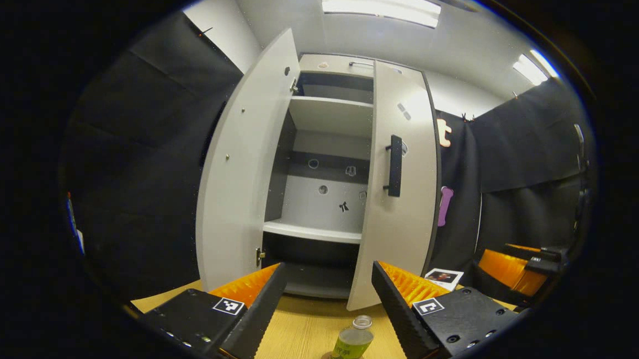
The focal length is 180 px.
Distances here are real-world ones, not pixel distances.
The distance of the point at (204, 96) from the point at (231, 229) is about 37.4 in.
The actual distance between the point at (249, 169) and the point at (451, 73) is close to 82.7 in.
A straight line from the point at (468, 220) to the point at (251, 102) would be 52.6 in long.
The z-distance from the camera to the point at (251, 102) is 10.7 in.
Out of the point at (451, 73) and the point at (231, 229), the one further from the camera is the point at (451, 73).
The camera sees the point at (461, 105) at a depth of 39.6 in.
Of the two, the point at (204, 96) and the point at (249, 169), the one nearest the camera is the point at (249, 169).
